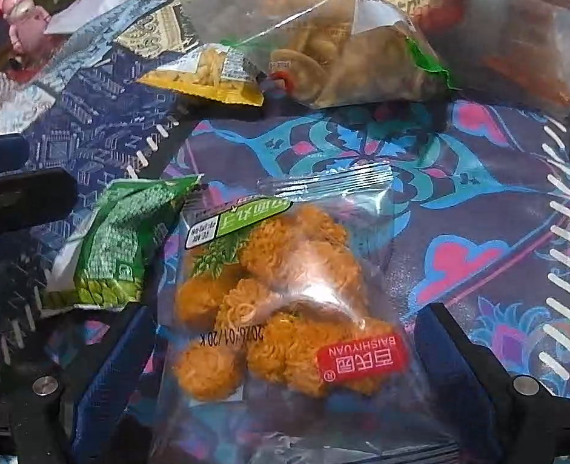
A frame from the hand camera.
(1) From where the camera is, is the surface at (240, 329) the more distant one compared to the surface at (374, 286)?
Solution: No.
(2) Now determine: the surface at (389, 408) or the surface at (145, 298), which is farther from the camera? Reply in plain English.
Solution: It's the surface at (145, 298).
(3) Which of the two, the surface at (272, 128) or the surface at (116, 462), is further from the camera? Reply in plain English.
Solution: My answer is the surface at (272, 128).
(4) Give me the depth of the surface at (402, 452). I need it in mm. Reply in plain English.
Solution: Depth: 88 millimetres.
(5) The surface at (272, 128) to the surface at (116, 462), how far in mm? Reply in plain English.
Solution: Just about 160 millimetres.
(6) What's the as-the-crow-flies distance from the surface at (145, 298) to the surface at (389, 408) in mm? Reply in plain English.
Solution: Estimated: 94 millimetres.
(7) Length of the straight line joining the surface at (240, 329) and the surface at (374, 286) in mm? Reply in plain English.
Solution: Estimated: 47 millimetres.
